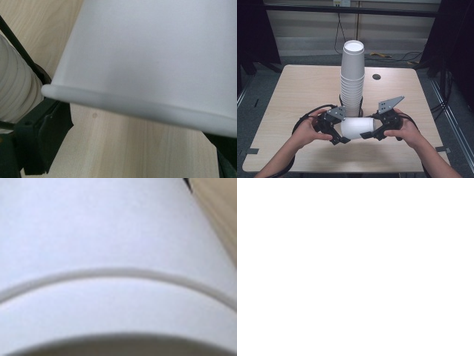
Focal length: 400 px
Tell me how far into the scene point (2, 202) sits, measured from the camera. Report lengths in centimetres. 7.5 cm.
Distance from camera: which is greater, point (108, 273) or point (189, 213)? Point (189, 213).
What depth would a depth sensor at the camera report for the cup at (89, 227)? Report lengths in centimetres. 6.6 cm.
From this vantage point, how far off is point (152, 223)? Report lengths in centimetres. 7.0 cm.
